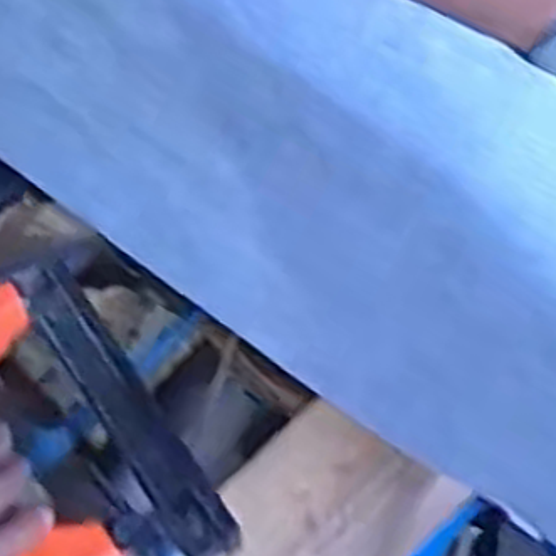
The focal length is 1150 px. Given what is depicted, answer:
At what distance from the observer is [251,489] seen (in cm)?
59.6

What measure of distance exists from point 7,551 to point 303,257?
0.186m

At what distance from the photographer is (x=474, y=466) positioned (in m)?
0.522

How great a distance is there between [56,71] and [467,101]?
22.4 cm

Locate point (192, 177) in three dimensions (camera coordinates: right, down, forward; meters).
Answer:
(-0.040, -0.047, 0.542)

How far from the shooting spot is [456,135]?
1.428ft

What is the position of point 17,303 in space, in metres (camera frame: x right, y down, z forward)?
(-0.137, 0.013, 0.610)

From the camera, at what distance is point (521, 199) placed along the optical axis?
429 millimetres

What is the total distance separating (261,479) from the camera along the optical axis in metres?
0.596

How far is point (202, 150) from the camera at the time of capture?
1.727 ft

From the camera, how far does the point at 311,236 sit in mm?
507

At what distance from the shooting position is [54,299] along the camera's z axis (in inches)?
23.85

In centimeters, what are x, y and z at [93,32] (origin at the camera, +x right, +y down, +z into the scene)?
(-8.5, -11.3, 53.2)

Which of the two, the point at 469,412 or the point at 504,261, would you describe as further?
the point at 469,412

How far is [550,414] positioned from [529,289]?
2.45 inches

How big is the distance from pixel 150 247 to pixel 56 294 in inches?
2.17

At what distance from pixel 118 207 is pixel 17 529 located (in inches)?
6.84

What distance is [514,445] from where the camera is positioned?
1.623 ft

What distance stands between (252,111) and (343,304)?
0.098 m
